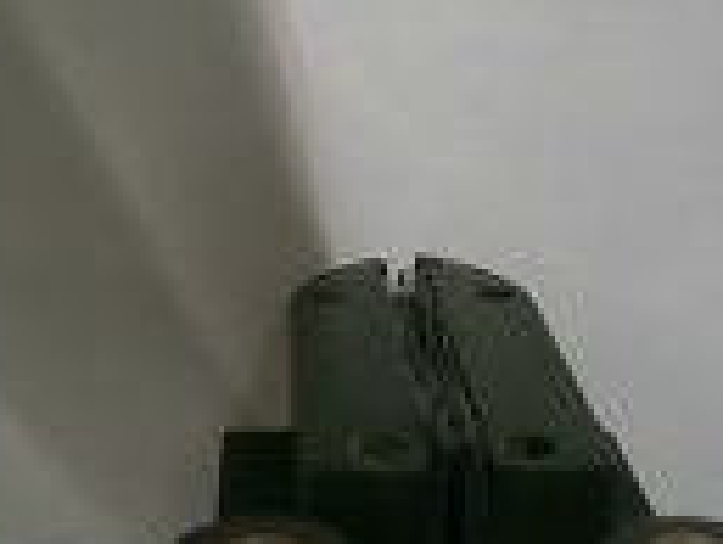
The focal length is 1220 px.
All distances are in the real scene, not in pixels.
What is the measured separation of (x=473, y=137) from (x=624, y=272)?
0.023m

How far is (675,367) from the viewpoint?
0.120 m

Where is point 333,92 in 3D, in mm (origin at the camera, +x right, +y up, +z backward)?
(-3, 21, -141)

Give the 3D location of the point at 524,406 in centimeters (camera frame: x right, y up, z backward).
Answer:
(1.1, -0.9, -8.1)

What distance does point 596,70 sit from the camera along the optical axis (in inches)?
5.42

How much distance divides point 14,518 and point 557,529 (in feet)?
0.188

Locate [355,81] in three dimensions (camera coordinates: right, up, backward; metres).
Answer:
(-0.001, 0.022, -0.141)

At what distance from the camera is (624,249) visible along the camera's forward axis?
127 millimetres

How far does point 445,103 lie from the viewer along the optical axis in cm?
13.8

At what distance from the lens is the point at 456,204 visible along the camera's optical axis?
0.432ft

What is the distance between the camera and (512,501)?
0.075m

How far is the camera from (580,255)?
0.127 metres

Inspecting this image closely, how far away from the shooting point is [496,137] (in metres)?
0.135

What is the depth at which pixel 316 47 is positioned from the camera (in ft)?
0.472
